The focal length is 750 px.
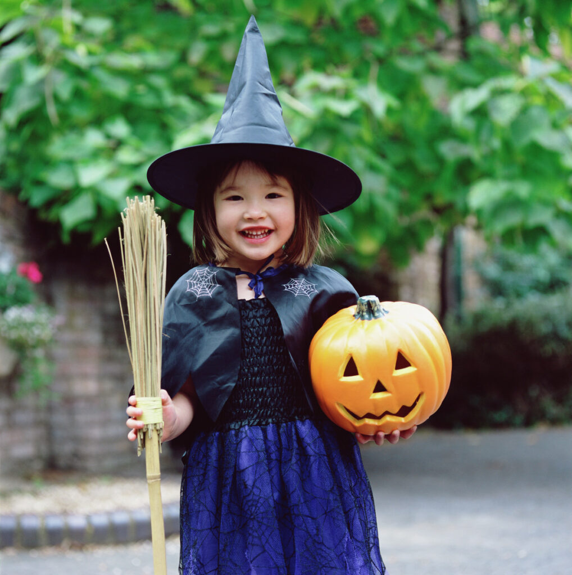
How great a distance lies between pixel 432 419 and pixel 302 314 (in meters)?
7.92

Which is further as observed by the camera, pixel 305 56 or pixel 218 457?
pixel 305 56

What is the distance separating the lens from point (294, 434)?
6.72 feet

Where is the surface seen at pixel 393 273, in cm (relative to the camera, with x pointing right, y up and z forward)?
(137, 18, 960)

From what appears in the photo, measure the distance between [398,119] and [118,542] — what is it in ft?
10.5

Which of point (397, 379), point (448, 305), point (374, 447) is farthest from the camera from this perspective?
point (448, 305)

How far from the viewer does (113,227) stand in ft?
15.9

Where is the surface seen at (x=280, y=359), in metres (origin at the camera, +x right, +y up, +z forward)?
(-0.02, -0.20, 2.11)

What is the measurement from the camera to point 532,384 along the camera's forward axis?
9.29m

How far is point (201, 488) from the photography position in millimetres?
2021

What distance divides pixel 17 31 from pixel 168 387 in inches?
121

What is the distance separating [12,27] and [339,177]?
2.90 m

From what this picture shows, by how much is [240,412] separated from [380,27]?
3.79 meters

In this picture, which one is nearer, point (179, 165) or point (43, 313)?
point (179, 165)

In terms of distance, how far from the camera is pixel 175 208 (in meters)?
4.73

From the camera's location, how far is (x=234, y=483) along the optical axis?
2.01 meters

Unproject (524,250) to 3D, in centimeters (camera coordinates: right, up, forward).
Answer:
(154, 24, 484)

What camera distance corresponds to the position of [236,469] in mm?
2004

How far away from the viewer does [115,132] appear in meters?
4.59

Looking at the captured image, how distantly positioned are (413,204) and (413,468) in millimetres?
3132

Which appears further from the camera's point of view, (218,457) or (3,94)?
(3,94)

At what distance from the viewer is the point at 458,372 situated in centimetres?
938

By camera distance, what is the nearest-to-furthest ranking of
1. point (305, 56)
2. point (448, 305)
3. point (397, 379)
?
1. point (397, 379)
2. point (305, 56)
3. point (448, 305)
